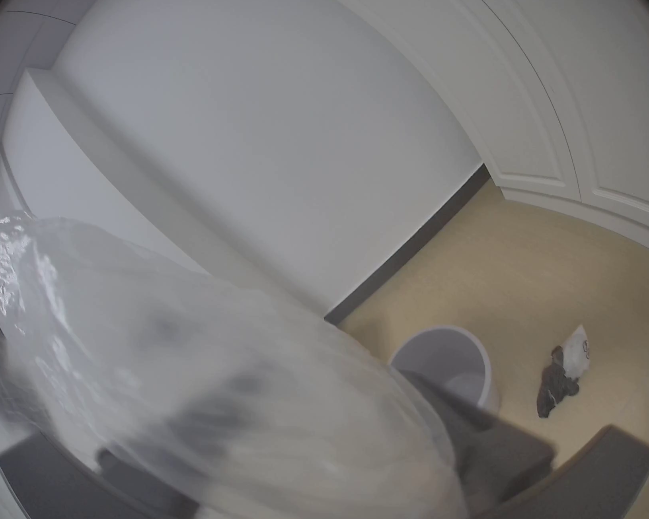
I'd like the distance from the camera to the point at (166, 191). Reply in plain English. Somewhere near 0.806 m.
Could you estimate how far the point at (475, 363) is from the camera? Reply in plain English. That's 0.377 m.
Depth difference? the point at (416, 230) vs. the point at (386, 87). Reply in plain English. by 0.250 m
